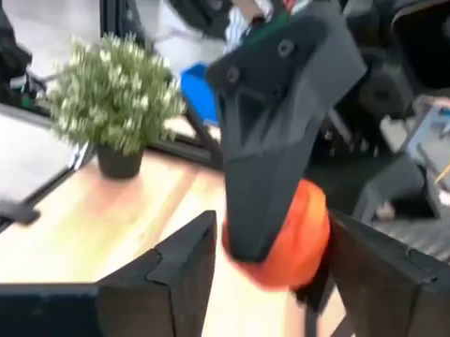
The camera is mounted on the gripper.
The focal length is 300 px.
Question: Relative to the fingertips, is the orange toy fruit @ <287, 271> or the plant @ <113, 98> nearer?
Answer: the orange toy fruit

